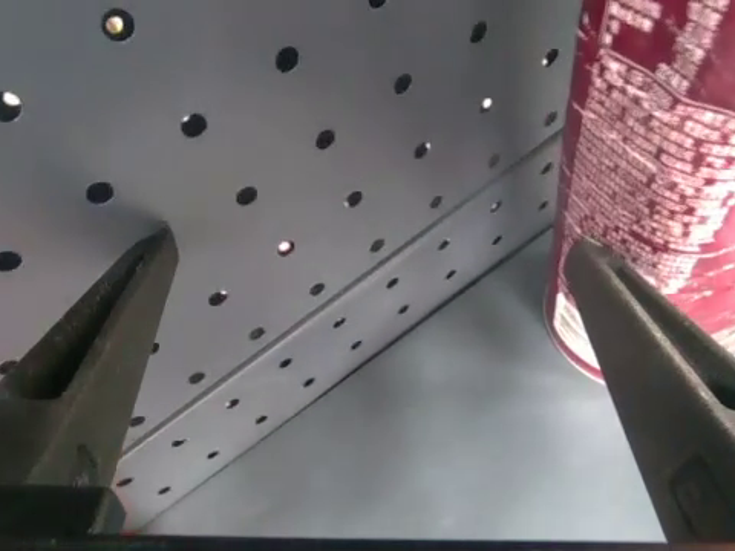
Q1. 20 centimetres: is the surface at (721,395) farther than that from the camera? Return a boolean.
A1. False

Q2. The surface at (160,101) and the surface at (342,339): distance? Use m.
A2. Approximately 0.118 metres.

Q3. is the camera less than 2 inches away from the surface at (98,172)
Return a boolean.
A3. False

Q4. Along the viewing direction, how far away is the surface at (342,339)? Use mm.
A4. Around 194 millimetres.

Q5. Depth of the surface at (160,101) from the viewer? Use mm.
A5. Its depth is about 97 millimetres.

